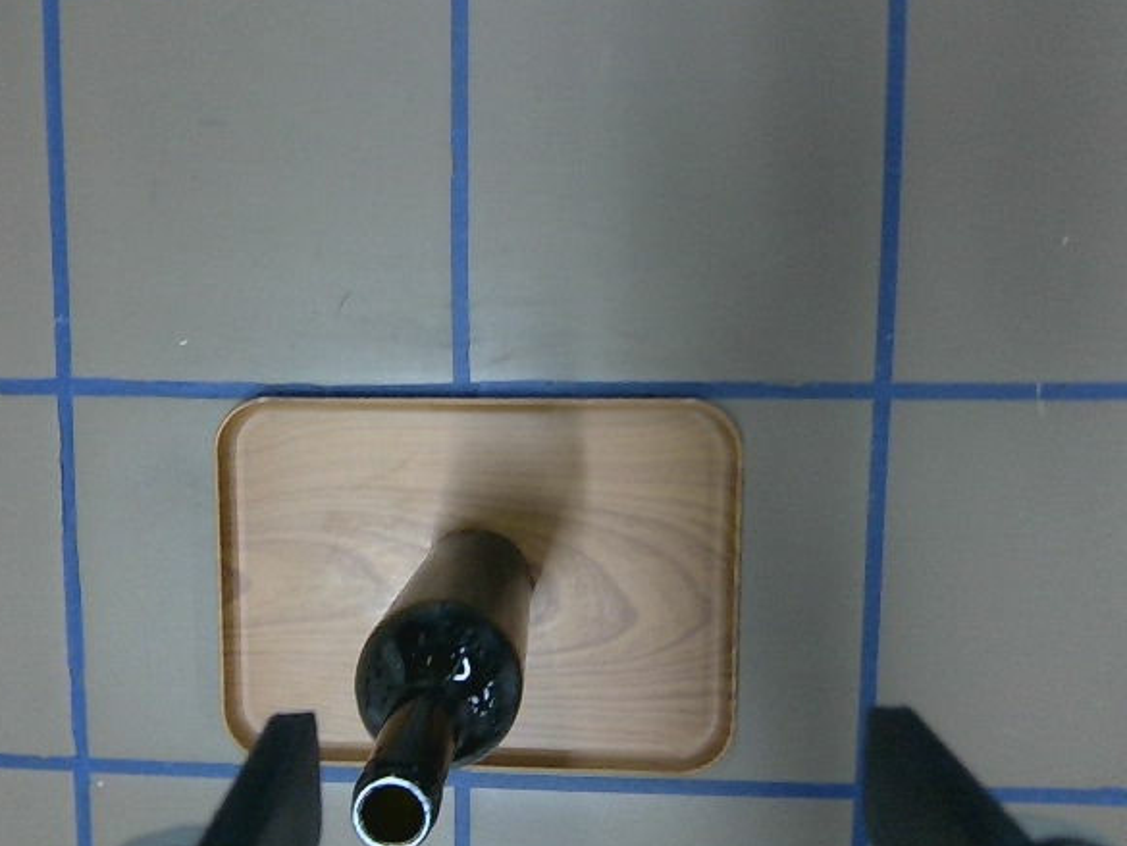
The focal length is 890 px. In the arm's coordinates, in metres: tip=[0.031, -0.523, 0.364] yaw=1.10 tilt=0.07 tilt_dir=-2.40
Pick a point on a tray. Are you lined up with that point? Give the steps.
Tray: pixel (615, 494)
Going straight down, the gripper lands at: (576, 455)
Error right in the image ≈ 0.023 m
Error up in the image ≈ -0.023 m
Image right, in the arm's axes = (cos(yaw), sin(yaw)) = (cos(1.10), sin(1.10)) = (0.454, 0.891)
Image up, in the arm's axes = (-sin(yaw), cos(yaw)) = (-0.891, 0.454)
Move = error right × image right + error up × image up = 0.023 × (0.454, 0.891) + (-0.023) × (-0.891, 0.454) = (0.031, 0.010) m
Goal = tip + move = (0.031, -0.523) + (0.031, 0.010) = (0.062, -0.513) m
Distance to move = √(0.031² + 0.010²) = 0.033 m
Lined up (within 0.02 m)? 0.033 ≥ 0.02, so no
